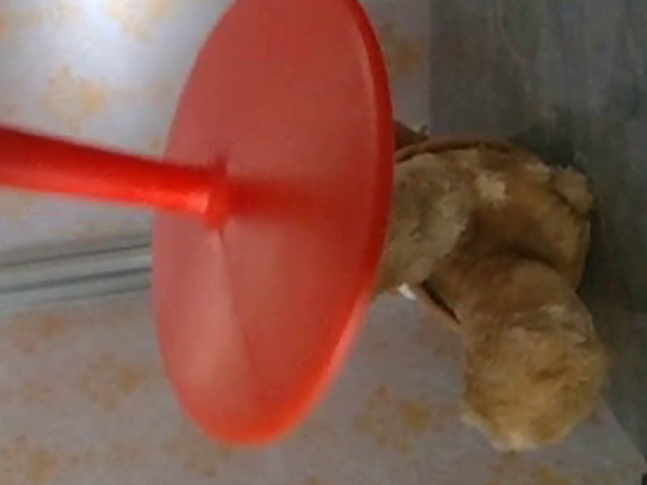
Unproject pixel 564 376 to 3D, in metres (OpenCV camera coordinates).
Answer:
(0.099, 0.055, 0.425)

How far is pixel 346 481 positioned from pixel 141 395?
0.516ft

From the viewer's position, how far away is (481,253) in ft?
1.639

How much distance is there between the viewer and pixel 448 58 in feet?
2.289

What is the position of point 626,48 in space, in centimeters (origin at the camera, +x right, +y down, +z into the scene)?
(13.8, -9.0, 44.9)

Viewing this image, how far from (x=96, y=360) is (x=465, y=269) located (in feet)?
1.046

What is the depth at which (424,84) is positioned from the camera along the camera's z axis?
754 millimetres

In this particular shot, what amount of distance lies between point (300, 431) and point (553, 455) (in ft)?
0.511

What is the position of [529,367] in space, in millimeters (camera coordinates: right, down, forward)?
(85, 51, 425)

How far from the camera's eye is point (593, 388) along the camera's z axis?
439mm

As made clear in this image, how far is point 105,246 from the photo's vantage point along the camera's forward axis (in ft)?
2.511

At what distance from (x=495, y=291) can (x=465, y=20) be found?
0.837 ft

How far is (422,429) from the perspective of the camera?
0.646 metres

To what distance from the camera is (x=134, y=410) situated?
659mm

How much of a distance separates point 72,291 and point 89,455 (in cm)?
17.0

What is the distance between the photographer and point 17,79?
678 mm

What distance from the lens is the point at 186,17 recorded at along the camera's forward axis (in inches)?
26.82
